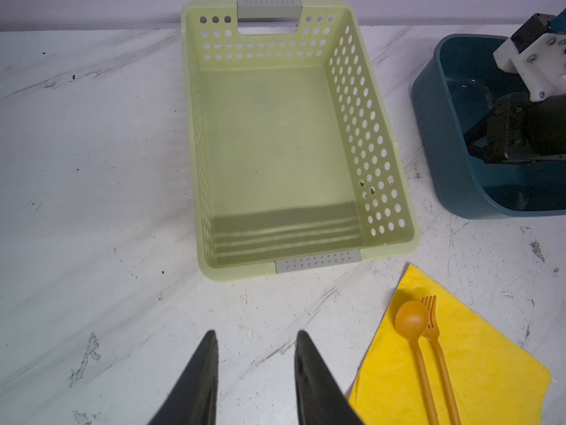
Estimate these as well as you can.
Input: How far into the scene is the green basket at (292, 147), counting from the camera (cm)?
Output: 32.9
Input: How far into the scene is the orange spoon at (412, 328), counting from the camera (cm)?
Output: 29.4
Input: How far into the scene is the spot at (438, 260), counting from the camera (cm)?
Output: 33.4
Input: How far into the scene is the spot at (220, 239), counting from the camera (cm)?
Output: 28.0
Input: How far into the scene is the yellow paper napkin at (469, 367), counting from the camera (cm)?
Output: 30.4
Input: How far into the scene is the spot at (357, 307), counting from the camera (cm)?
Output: 29.7
